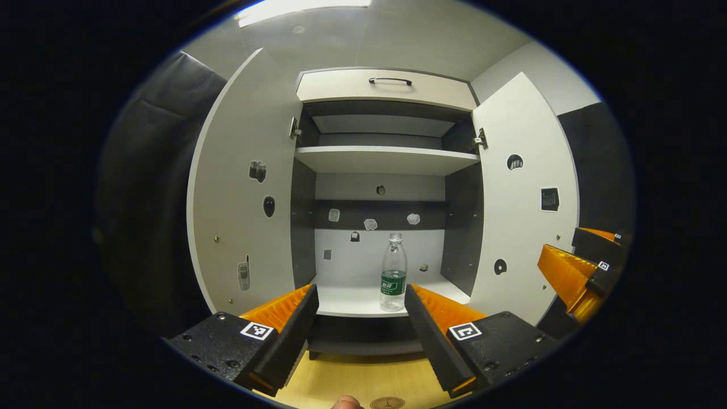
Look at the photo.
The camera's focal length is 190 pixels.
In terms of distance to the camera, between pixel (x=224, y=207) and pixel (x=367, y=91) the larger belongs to pixel (x=367, y=91).
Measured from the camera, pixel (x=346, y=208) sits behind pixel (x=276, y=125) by 36 cm.
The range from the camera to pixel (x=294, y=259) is 41 cm.
